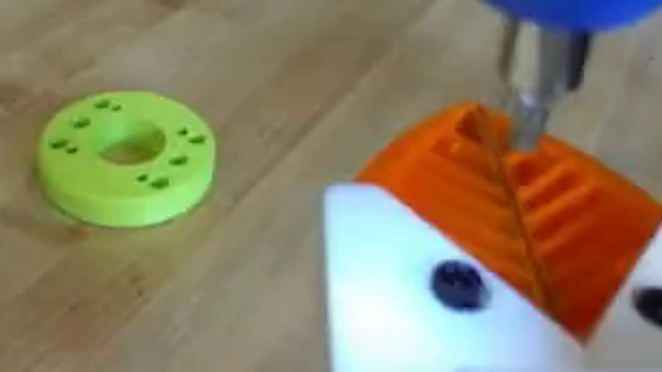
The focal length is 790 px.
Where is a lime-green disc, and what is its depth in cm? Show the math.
Position in the image: (128, 154)
Edge pixels: (37, 158), (215, 158)
Size in the image = 215 - 37 = 178 px
Physical size ~ 8.8 cm
Distance = focal length * physical size / size in the image = 790 * 8.8 / 178 = 39.1 cm
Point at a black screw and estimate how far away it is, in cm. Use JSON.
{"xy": [455, 282], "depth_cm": 11.4}
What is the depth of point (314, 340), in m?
0.35
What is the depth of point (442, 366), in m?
0.10
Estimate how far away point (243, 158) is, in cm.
44.0
